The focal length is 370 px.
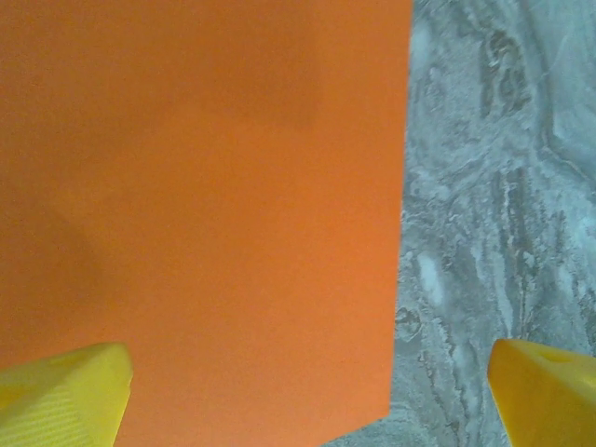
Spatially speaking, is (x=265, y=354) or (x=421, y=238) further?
(x=421, y=238)

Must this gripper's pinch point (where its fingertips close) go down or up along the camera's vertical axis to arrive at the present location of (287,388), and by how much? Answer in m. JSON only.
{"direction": "down", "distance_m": 0.031}

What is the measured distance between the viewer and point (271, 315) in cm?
13.8

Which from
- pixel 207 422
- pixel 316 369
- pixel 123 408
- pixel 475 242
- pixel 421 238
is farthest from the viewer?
pixel 475 242

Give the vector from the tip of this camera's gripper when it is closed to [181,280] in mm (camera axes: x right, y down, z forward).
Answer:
(-41, -17, 26)

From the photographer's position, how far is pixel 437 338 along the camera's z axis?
0.195m

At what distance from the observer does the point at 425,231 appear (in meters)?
0.179

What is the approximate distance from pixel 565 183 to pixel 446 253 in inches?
5.16

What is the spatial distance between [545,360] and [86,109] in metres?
0.127

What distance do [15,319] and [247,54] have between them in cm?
10.4

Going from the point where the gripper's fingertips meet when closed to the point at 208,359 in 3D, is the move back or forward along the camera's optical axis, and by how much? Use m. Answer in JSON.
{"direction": "forward", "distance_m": 0.034}

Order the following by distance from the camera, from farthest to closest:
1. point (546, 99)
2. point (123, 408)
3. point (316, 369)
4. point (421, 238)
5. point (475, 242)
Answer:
point (546, 99) > point (475, 242) > point (421, 238) > point (316, 369) > point (123, 408)

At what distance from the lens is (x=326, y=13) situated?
0.443 ft

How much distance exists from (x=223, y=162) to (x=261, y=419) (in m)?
0.099

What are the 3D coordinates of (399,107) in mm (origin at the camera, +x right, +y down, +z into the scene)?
(42, -51, 160)

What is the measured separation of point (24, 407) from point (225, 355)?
7.3cm

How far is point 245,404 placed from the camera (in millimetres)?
137

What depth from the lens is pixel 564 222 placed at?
257 millimetres

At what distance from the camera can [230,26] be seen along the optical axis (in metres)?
0.117

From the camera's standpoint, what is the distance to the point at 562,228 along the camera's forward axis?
258mm

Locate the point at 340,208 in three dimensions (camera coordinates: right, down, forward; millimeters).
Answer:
(15, -7, 150)

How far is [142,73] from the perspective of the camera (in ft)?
0.346

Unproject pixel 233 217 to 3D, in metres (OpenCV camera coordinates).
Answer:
(-0.024, -0.002, 0.126)

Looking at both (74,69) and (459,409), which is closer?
(74,69)

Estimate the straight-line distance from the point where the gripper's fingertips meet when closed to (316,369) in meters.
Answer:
0.066

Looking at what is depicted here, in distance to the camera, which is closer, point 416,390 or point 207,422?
point 207,422

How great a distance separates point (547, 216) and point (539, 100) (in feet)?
0.251
